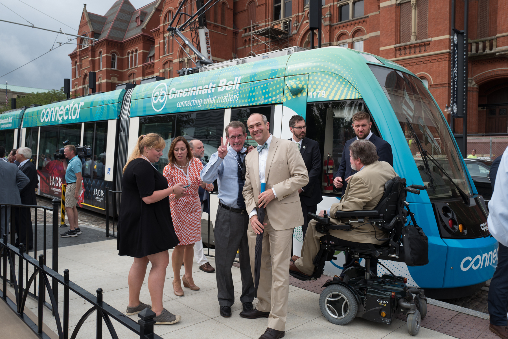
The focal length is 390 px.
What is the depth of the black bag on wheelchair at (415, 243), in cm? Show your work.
Opposite edges: (415, 225), (415, 266)
True size ≈ 34.6 cm
Apparent size = 266 - 225 = 41 px
Distance = focal length × true size / apparent size = 390 × 34.6 / 41 = 329.1 cm
